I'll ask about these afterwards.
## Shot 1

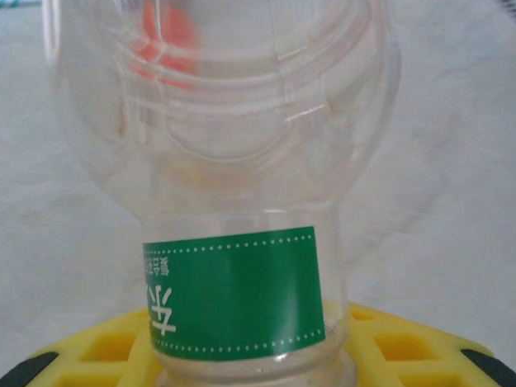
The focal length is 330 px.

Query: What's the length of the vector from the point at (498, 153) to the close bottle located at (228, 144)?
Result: 11.9in
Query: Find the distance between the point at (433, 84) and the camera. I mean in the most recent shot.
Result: 15.3in
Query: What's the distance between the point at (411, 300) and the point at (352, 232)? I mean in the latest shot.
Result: 2.8in
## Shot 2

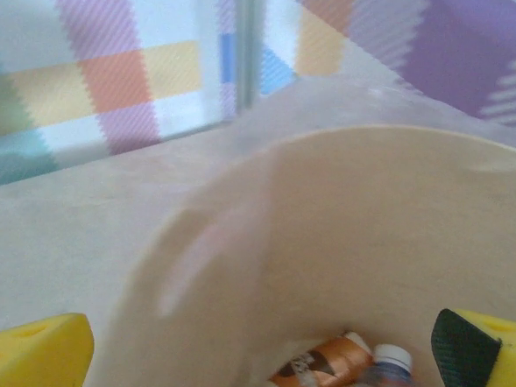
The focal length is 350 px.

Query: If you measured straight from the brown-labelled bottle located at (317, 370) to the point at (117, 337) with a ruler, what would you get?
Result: 10.4in
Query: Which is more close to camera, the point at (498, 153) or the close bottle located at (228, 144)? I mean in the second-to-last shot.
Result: the close bottle located at (228, 144)
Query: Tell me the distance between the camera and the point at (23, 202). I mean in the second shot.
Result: 20.4in
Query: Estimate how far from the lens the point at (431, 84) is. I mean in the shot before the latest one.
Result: 15.3in
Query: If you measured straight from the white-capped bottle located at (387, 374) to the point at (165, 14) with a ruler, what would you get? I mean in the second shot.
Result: 20.5in
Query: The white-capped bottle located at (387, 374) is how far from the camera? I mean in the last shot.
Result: 12.1in
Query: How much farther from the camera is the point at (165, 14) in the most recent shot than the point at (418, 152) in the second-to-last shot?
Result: 6.1in
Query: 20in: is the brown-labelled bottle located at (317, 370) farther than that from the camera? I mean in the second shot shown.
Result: no
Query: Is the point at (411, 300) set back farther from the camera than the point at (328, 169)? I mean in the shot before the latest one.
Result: no
